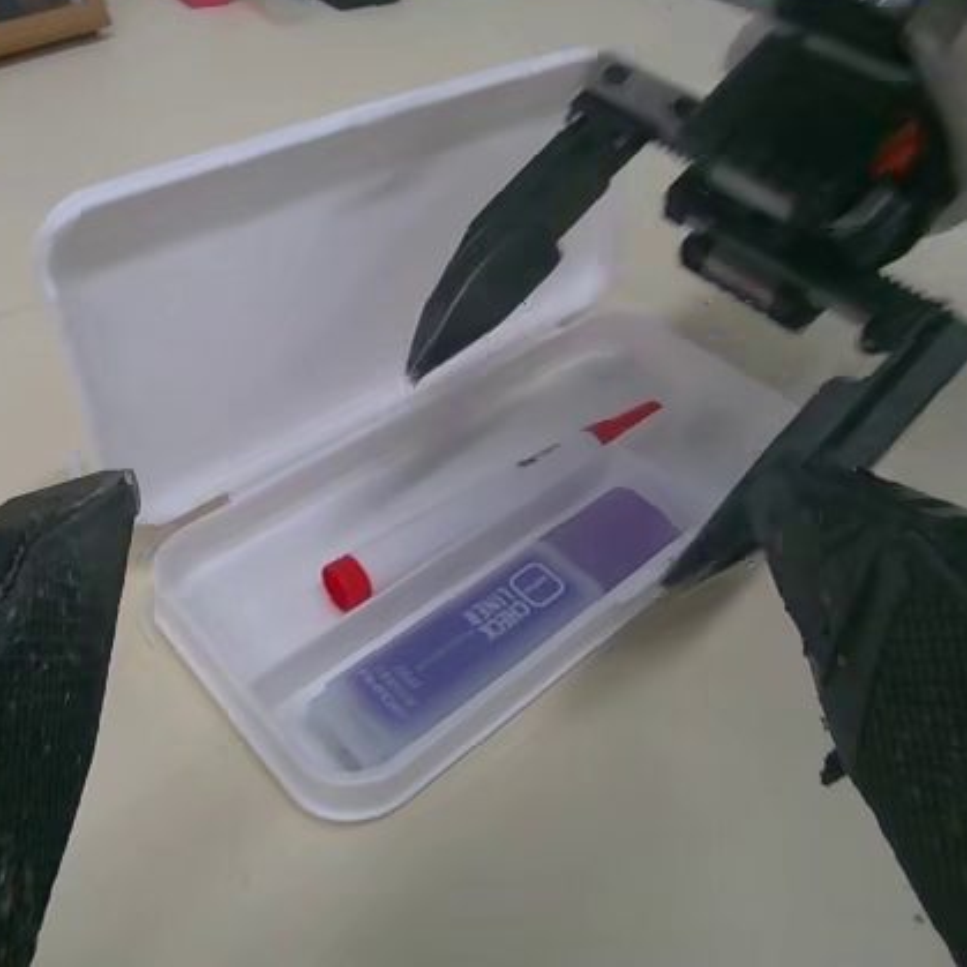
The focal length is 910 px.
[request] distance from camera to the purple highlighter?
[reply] About 226 mm.
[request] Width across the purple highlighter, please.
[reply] About 22 mm.
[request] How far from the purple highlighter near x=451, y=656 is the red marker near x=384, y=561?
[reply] About 41 mm.
